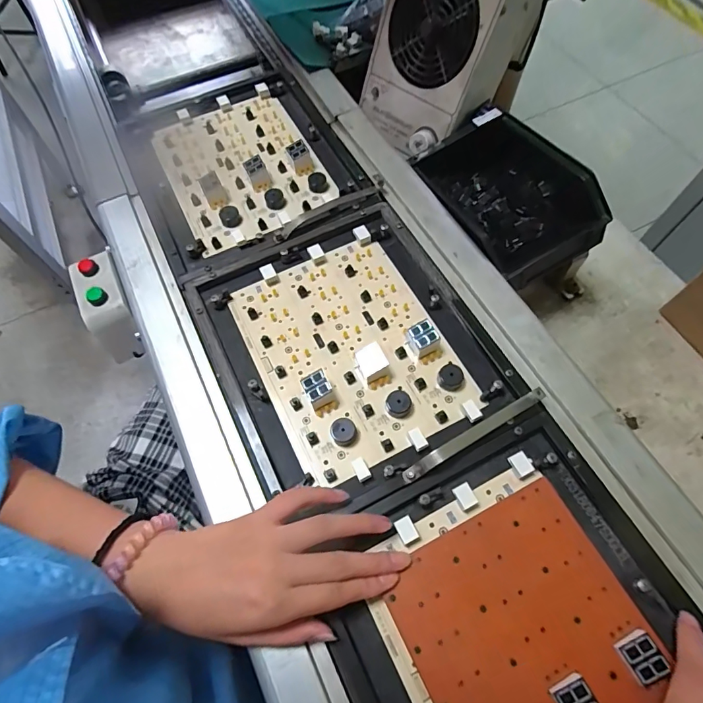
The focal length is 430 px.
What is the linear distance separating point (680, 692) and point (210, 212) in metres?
0.545

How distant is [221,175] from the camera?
50.1cm

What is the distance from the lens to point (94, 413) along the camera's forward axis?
3.948ft

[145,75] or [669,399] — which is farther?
[145,75]

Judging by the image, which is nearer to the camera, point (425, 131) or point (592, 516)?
point (592, 516)

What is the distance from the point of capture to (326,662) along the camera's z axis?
0.977 feet

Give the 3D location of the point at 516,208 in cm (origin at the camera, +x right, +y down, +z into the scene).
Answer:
(19.5, -17.0, 51.4)

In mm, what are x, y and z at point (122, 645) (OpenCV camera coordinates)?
(-144, 185, 273)

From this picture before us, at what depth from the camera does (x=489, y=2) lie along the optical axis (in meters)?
0.443

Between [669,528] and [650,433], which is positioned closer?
[669,528]

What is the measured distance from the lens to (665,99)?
1.740 metres

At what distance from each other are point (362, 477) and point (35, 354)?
53.02 inches

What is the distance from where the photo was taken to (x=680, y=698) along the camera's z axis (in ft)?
0.827

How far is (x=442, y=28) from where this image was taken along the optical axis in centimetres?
48.3

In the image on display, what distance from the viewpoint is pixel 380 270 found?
1.435 feet

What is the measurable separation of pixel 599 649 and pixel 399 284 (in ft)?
1.060

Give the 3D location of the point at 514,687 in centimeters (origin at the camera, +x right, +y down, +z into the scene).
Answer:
(10.6, 21.9, 28.2)

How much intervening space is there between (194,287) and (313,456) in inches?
8.10

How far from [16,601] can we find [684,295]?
0.627 metres

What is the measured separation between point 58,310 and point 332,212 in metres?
1.254

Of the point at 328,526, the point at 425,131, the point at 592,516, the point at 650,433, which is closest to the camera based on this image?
the point at 328,526

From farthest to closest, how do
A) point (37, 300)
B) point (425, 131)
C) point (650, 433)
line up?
point (37, 300) > point (425, 131) > point (650, 433)

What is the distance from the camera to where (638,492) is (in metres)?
0.336
